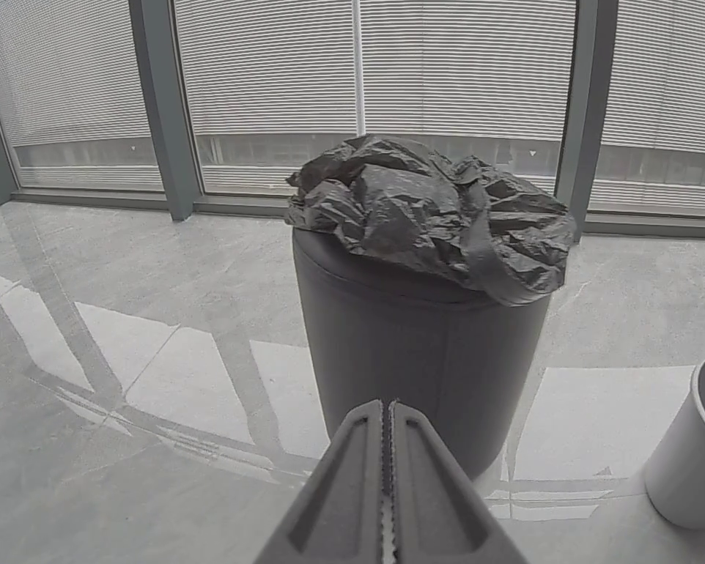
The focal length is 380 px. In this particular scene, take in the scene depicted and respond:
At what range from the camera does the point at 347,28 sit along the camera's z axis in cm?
97.0

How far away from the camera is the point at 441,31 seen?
91.4cm

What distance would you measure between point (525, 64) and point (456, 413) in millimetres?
991

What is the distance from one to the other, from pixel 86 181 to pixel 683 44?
240.9cm

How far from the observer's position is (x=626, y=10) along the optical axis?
0.722 m

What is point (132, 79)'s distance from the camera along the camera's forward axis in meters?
1.209

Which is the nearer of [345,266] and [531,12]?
[345,266]

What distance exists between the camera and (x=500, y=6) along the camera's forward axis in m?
0.829

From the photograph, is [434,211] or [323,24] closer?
[434,211]

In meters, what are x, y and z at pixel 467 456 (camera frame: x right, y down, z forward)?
(0.148, 0.238, 0.482)

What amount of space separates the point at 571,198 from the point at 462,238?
0.944 meters

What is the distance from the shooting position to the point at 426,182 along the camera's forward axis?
34.2cm

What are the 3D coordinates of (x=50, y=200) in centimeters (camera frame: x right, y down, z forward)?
(-153.7, -34.4, 160.4)

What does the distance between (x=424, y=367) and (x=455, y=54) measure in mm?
963

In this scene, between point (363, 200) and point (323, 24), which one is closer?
point (363, 200)

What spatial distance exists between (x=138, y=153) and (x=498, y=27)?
1422mm

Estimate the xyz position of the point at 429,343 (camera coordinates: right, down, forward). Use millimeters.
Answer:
(70, 58, 349)

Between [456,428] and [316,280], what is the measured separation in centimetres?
23.8

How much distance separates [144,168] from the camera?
4.662ft

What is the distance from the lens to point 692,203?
968mm

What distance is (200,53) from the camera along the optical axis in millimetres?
1123
